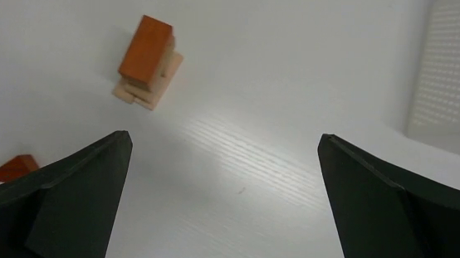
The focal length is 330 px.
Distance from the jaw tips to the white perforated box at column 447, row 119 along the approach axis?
13.6 cm
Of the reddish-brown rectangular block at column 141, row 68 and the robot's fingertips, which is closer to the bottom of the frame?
The robot's fingertips
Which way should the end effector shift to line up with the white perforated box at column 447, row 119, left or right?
Right
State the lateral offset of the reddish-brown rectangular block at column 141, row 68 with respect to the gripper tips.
7.4 cm left
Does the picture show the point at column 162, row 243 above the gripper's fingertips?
No
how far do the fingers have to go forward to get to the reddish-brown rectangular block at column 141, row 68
13.2 cm
